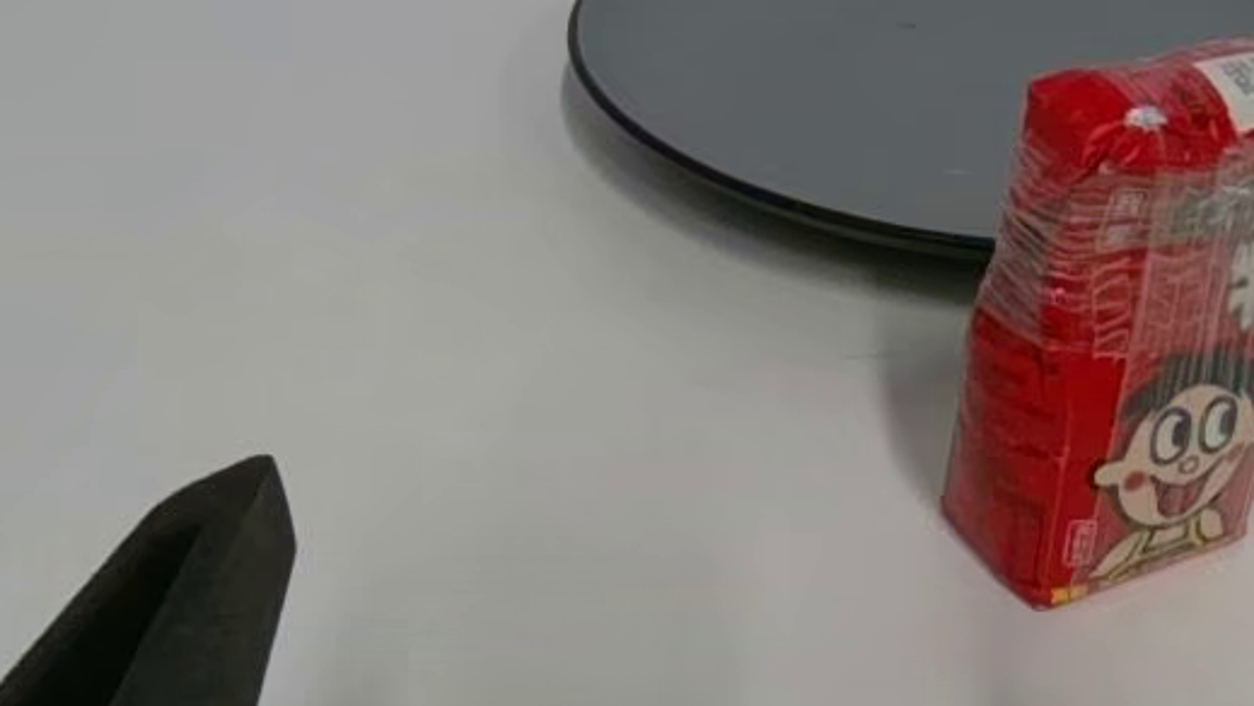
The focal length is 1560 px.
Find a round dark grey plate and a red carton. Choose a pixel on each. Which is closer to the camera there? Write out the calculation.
Round dark grey plate: pixel (815, 37), depth: about 42.9 cm
Red carton: pixel (1180, 158), depth: about 22.1 cm
Compare the depths: 22.1 < 42.9
Closer: red carton
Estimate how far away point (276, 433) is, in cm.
29.6
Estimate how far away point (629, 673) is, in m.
0.251
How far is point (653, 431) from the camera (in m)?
0.301
